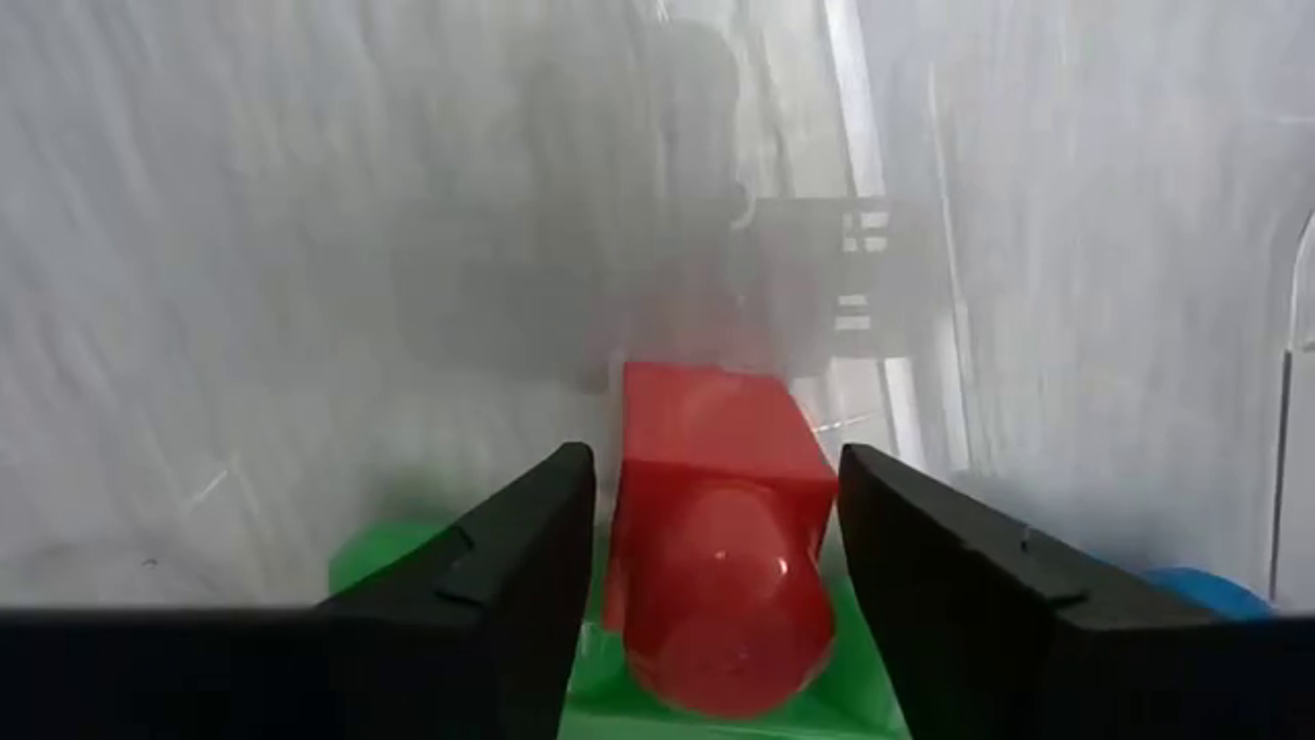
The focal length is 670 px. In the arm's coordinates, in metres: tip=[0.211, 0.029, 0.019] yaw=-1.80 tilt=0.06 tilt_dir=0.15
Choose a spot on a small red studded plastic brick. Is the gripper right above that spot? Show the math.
Small red studded plastic brick: at (709, 539)
Where the gripper would land: (716, 487)
Offset right in the picture ≈ -0.003 m
Offset up in the picture ≈ 0.003 m
Picture right, in the arm's axes = (cos(yaw), sin(yaw)) = (cos(-1.80), sin(-1.80)) = (-0.227, -0.974)
Picture up, in the arm's axes = (-sin(yaw), cos(yaw)) = (0.974, -0.227)
Move = offset right × picture right + offset up × picture up = -0.003 × (-0.227, -0.974) + 0.003 × (0.974, -0.227) = (0.004, 0.002) m
Goal = tip + move = (0.211, 0.029) + (0.004, 0.002) = (0.215, 0.031) m
Length of the move = √(0.004² + 0.002²) = 0.004 m
Lined up (within 0.02 m)? 0.004 < 0.02, so yes
